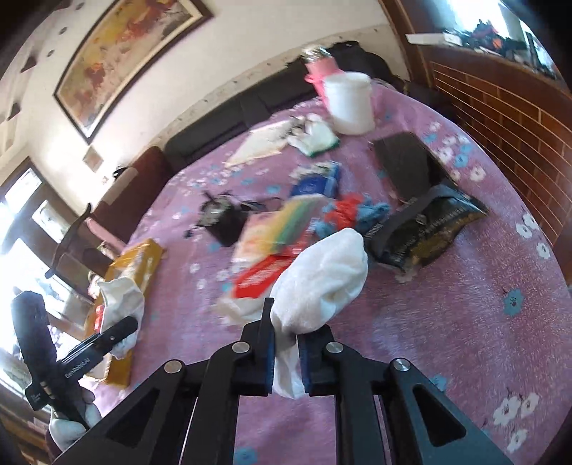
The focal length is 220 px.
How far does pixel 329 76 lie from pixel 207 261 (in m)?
0.39

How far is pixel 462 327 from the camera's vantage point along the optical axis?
12.0 cm

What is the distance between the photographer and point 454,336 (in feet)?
0.39

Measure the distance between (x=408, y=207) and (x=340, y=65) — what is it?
58.05 inches

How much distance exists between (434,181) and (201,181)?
22.96 inches

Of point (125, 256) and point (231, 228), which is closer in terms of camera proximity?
point (231, 228)

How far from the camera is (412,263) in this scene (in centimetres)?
17.5

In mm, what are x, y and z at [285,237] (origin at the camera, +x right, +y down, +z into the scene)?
(3, -10, 219)

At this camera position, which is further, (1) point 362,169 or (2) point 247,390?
(1) point 362,169

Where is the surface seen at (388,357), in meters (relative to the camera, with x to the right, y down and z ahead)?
(0.081, 0.085, 0.140)

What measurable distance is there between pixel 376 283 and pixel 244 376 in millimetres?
154

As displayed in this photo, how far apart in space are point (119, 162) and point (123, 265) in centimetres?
218.0

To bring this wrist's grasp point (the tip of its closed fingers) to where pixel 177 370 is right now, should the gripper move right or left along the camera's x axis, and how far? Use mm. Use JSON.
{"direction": "left", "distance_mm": 36}

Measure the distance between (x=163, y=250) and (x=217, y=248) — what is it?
0.19 meters

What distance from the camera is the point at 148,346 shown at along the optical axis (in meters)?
0.28

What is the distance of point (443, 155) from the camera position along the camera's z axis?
0.21m

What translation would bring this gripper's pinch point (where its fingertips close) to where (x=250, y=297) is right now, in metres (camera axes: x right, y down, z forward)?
(-0.028, 0.006, 0.053)

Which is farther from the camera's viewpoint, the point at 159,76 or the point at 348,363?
the point at 159,76

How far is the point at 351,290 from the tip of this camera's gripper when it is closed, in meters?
0.04

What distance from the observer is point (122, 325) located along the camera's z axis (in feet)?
0.60

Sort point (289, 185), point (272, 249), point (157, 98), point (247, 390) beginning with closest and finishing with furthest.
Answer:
point (247, 390) → point (272, 249) → point (289, 185) → point (157, 98)

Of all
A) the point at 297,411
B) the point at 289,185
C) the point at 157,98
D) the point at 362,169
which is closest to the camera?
the point at 297,411

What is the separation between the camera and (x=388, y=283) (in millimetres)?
178

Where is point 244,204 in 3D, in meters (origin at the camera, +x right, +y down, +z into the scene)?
(-0.059, -0.066, 0.334)

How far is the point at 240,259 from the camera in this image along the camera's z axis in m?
0.25

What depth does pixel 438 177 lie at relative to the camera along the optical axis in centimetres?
20.4

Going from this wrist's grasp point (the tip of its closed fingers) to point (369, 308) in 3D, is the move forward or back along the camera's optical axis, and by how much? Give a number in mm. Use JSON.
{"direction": "forward", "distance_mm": 43}
